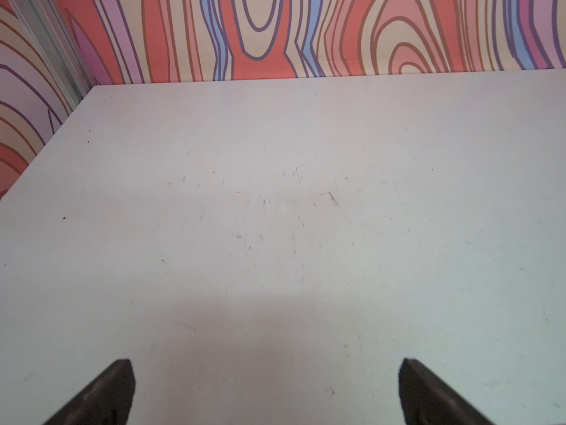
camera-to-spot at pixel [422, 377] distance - 8.5 centimetres.
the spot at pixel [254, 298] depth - 18.4 centimetres.
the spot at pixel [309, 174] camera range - 26.4 centimetres.
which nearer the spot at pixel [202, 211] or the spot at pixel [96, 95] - The spot at pixel [202, 211].
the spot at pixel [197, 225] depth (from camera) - 22.3 centimetres.
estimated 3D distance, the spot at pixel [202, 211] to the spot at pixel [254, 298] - 8.8 centimetres.
